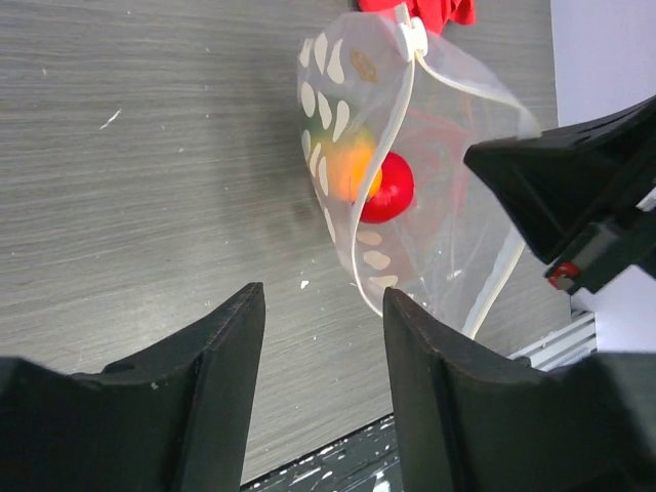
Out of pixel (13, 337) and pixel (227, 104), closest to the camera is pixel (13, 337).
The real-world distance between pixel (13, 337) and pixel (370, 435) is approximately 38.7 cm.
The camera's distance to pixel (587, 301) comes out to 76.0 cm.
For pixel (370, 435) versus pixel (176, 441), the deeper object is pixel (370, 435).
The picture puts pixel (54, 213) at a depth of 32.4 cm.
